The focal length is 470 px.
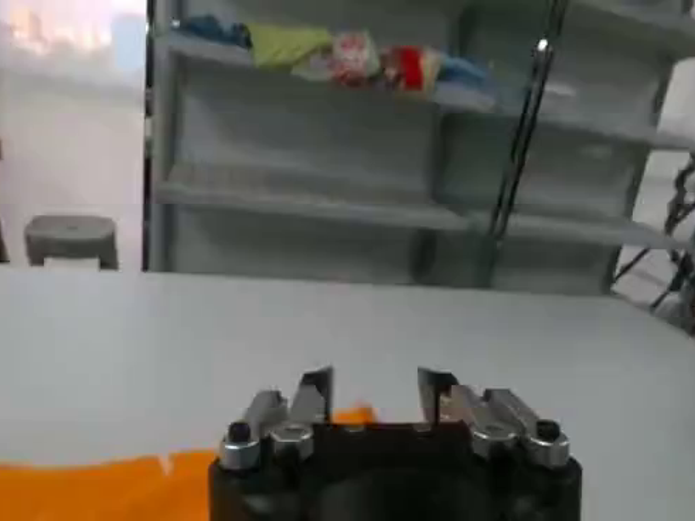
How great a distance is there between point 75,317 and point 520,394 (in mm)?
443

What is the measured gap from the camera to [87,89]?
5.208 feet

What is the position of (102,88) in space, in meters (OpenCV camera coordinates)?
(-0.834, -0.585, 1.593)

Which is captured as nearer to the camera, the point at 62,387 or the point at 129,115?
the point at 62,387

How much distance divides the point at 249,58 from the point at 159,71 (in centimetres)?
21.6

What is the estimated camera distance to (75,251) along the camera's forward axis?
141.8cm

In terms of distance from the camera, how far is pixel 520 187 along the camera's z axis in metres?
1.496

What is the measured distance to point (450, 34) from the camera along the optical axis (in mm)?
1592

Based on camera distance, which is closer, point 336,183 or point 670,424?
point 670,424

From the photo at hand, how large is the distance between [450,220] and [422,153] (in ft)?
1.240

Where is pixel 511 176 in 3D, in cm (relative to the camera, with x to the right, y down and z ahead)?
(45.9, -23.5, 130.4)

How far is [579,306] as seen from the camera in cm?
72.2

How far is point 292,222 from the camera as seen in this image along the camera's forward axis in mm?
1662

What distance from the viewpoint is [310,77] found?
1.166 metres

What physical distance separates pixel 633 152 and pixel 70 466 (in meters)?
1.828

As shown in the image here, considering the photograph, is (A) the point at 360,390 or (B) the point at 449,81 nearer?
(A) the point at 360,390

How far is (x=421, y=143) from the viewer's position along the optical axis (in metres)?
1.695
